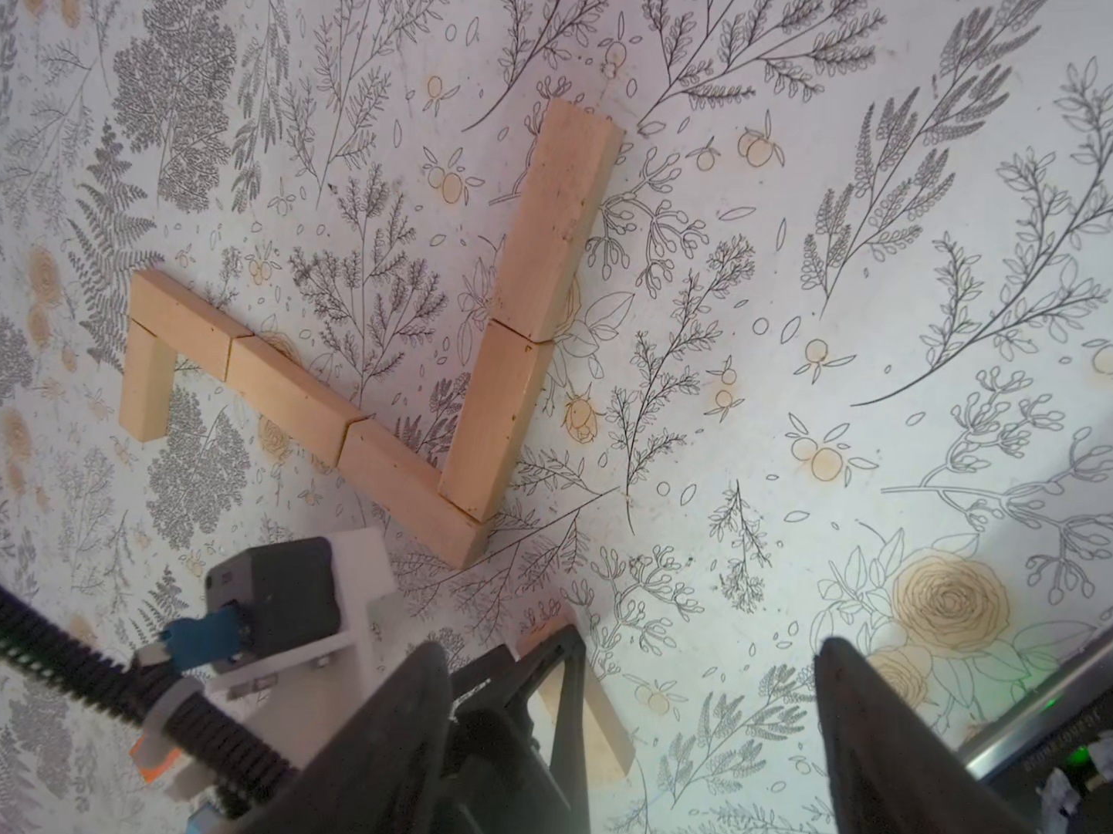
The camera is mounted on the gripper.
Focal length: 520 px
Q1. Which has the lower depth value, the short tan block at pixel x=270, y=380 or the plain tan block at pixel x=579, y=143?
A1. plain tan block

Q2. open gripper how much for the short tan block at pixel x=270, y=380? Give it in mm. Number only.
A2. 33

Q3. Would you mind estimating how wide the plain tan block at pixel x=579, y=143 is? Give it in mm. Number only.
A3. 32

